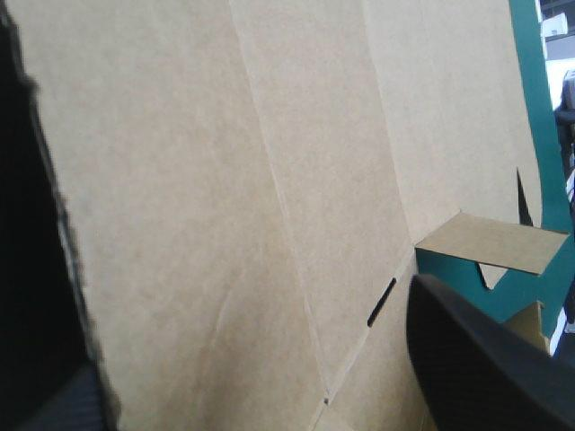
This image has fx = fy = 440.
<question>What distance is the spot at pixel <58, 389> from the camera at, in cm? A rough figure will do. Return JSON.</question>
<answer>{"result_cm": 7}</answer>
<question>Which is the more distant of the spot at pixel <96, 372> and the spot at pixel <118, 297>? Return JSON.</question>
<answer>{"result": "spot at pixel <118, 297>"}</answer>
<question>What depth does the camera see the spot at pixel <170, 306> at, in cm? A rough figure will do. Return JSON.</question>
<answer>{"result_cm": 12}</answer>
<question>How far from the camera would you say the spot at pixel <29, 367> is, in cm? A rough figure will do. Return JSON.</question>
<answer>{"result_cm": 8}</answer>
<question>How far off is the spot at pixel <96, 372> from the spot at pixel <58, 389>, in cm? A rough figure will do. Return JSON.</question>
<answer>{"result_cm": 1}</answer>
